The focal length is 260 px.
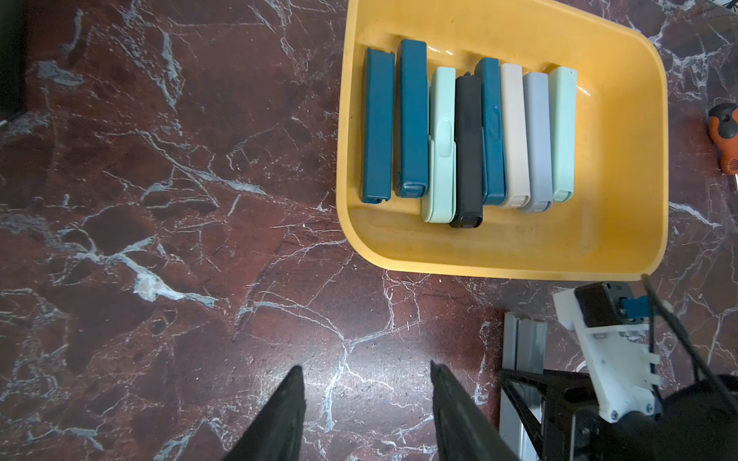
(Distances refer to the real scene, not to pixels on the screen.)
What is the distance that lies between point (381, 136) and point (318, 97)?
3.20 inches

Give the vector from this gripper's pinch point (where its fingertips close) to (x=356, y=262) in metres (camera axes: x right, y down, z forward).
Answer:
(-0.012, -0.019, 0.172)

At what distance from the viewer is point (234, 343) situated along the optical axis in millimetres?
237

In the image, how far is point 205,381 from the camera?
231mm

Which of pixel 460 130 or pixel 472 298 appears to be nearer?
pixel 460 130

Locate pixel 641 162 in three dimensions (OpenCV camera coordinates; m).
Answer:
(0.312, -0.072, 0.294)

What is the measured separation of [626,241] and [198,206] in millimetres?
460

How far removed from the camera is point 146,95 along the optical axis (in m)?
0.230

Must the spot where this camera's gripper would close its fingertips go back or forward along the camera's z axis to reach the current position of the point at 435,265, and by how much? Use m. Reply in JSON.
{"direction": "forward", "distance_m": 0.112}

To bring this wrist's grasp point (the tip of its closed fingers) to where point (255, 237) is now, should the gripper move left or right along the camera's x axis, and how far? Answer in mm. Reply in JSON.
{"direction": "left", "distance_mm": 108}

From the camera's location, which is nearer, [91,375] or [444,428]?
[444,428]

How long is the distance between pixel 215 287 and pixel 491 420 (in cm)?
32.6

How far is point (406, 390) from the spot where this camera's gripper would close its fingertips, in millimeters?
213

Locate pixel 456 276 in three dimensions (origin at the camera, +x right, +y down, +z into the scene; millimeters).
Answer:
(101, 50, 293)

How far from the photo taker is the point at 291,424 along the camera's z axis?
7.8 centimetres

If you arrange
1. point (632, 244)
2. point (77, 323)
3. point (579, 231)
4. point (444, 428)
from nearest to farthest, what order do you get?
point (444, 428) → point (77, 323) → point (632, 244) → point (579, 231)

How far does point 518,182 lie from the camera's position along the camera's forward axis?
0.270 metres

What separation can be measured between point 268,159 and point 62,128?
6.40 inches

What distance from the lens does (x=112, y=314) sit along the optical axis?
0.712ft

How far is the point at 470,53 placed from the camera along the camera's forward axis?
29.5 cm

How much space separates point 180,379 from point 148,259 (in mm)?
102

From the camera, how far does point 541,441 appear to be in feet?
0.715

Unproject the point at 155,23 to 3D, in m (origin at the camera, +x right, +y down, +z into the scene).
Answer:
(-0.193, -0.175, 0.234)

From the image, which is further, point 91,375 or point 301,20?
point 301,20

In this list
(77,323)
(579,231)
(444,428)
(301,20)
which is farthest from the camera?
(579,231)

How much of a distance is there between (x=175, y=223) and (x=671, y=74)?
0.687m

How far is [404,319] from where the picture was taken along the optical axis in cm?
27.7
